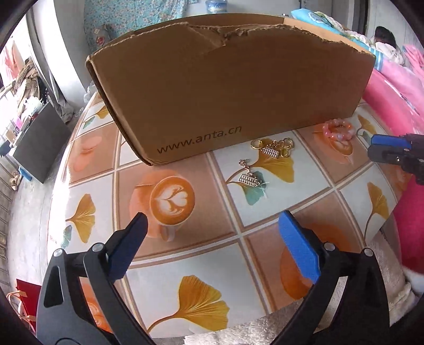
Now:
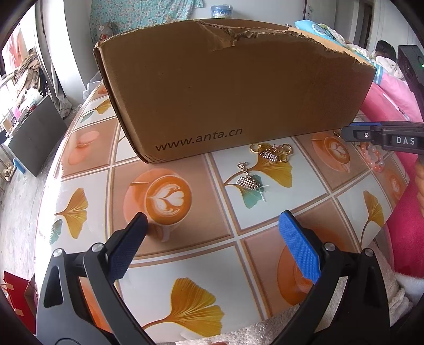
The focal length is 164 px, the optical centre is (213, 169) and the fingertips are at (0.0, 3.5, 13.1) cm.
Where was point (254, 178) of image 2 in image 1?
[255, 175]
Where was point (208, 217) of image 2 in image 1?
[211, 216]
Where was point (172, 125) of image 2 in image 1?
[172, 129]
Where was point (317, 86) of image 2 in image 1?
[316, 79]
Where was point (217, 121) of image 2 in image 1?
[214, 121]
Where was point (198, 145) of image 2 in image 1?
[199, 145]
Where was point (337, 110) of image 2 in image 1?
[338, 101]
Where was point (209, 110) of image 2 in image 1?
[207, 112]
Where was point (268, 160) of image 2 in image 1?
[269, 156]
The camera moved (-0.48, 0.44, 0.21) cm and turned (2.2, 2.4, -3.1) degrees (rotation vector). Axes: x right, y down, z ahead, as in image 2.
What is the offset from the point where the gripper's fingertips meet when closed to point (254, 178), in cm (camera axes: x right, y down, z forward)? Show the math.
Same point in image 1: (255, 175)
Lens distortion: small
Without the rotation = (255, 175) rotated by (-2.2, -2.4, 3.1) degrees = (247, 183)
Parallax in x = 247 − 254 = -7 px, too small to triangulate
Depth ≈ 14.0 cm
Right of the camera = (x − centre x) × depth ÷ focal length = (254 − 213) × 14.0 ÷ 164 = 3.5 cm
Down from the camera = (y − centre y) × depth ÷ focal length = (178 − 169) × 14.0 ÷ 164 = 0.8 cm
From the fingertips = (right, down, depth) − fingertips = (3.5, 0.8, 14.0) − (0.0, 3.5, 13.1) = (3.5, -2.7, 0.9) cm
Would the fingertips close on that exact spot? no
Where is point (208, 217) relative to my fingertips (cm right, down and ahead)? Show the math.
Same point in image 1: (211, 216)
Lens distortion: small
Without the rotation = (211, 216) rotated by (-2.2, -2.4, 3.1) degrees = (201, 223)
Parallax in x = 201 − 208 = -7 px, too small to triangulate
Depth ≈ 12.0 cm
Right of the camera ≈ -0.4 cm
Down from the camera ≈ 3.7 cm
From the fingertips = (right, down, depth) − fingertips = (-0.4, 3.7, 12.0) − (0.0, 3.5, 13.1) = (-0.4, 0.2, -1.1) cm
Would the fingertips close on that exact spot? yes
